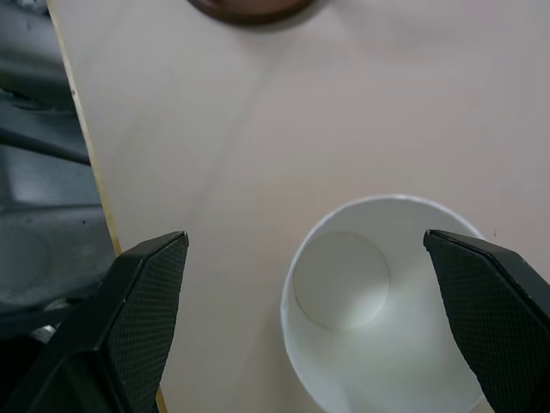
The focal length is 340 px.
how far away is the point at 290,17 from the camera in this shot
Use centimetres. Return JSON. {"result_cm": 20.6}
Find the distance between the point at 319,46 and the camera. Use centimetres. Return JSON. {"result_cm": 20.7}
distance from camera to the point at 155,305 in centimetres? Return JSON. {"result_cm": 7.5}
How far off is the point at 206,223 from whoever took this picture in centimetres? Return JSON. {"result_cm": 19.6}
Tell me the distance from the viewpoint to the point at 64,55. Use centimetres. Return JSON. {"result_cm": 20.2}
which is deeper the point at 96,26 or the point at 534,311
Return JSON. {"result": "point at 96,26"}
